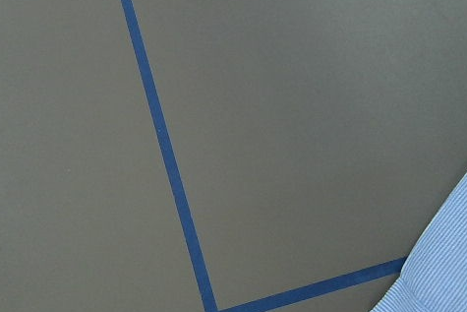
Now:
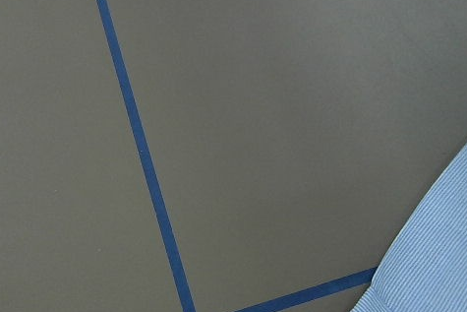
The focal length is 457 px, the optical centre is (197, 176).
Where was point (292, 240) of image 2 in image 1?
[317, 227]
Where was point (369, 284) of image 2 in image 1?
[398, 275]
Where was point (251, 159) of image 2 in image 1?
[274, 142]
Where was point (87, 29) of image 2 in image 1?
[102, 0]
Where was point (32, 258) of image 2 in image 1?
[45, 240]
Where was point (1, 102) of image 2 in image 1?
[12, 77]
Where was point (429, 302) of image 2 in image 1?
[460, 295]
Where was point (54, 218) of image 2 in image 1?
[67, 198]
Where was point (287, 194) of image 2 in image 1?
[312, 179]
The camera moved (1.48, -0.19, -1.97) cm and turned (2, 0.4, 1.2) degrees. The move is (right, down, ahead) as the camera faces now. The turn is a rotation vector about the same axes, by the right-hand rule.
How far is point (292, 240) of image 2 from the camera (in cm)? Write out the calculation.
Match in image 1: (317, 227)
Lens distortion: small
Corrected for the turn = (317, 227) rotated by (-2, -0.4, -1.2) degrees = (315, 241)
Shift in x = 315 - 292 = 23 px
Pixels from centre = 315 - 197 = 118 px
Depth = (focal length * move right - pixels from centre * move ahead) / shift = (457 * 1.48 - 118 * (-1.97)) / 23 = (676.36 - (-232.46)) / 23 = 908.82 / 23 = 39.5 cm
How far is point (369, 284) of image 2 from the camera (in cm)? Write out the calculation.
Match in image 1: (398, 275)
Lens distortion: small
Corrected for the turn = (398, 275) rotated by (-2, -0.4, -1.2) degrees = (398, 287)
Shift in x = 398 - 369 = 29 px
Pixels from centre = 398 - 197 = 201 px
Depth = (focal length * move right - pixels from centre * move ahead) / shift = (457 * 1.48 - 201 * (-1.97)) / 29 = (676.36 - (-395.97)) / 29 = 1072.33 / 29 = 37.0 cm
